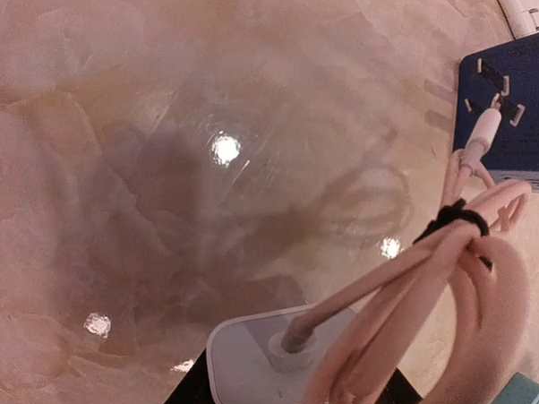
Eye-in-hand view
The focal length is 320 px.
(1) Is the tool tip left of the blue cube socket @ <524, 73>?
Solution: Yes.
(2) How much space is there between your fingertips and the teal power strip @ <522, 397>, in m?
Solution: About 0.214 m.
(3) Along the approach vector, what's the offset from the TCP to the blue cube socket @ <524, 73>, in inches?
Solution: About 1.8 in.
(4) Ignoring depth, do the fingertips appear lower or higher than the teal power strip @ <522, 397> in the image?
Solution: Higher.
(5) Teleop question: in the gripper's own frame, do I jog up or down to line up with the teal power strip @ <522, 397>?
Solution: Down.
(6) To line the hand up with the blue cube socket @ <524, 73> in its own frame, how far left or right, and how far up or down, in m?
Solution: Right 0.096 m, up 0.091 m.
